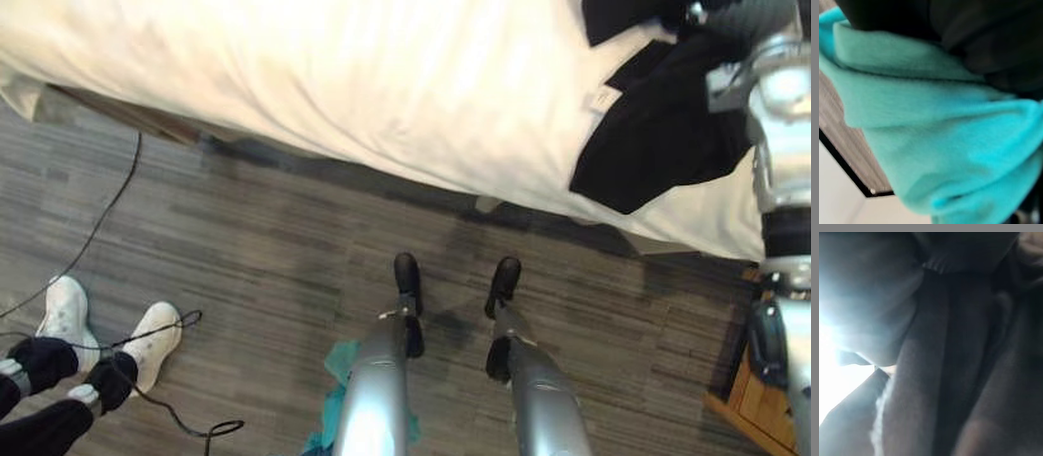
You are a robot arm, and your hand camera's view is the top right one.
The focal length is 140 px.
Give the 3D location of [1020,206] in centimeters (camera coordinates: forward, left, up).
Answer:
(9.5, -6.1, -6.5)

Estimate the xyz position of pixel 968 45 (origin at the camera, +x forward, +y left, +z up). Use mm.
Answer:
(63, -17, 29)

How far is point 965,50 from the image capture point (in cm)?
6.6

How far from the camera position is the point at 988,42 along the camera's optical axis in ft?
0.192

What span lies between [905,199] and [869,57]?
3.00 inches

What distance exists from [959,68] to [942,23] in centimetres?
2.1

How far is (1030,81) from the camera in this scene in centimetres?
6.2

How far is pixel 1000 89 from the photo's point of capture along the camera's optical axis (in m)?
0.070

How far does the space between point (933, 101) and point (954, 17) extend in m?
0.035

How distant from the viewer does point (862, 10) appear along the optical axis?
62 mm

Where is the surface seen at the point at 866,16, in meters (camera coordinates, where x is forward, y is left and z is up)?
(0.064, 0.028, 0.042)

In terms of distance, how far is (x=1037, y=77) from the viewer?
2.41 inches

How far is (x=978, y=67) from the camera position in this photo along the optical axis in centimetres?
6.6

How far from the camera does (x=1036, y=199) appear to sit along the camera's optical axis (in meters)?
0.094

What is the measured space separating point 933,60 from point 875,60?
2.7 centimetres

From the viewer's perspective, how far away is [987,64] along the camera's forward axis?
0.208ft

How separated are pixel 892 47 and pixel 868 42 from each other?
0.011 meters

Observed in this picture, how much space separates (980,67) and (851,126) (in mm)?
71
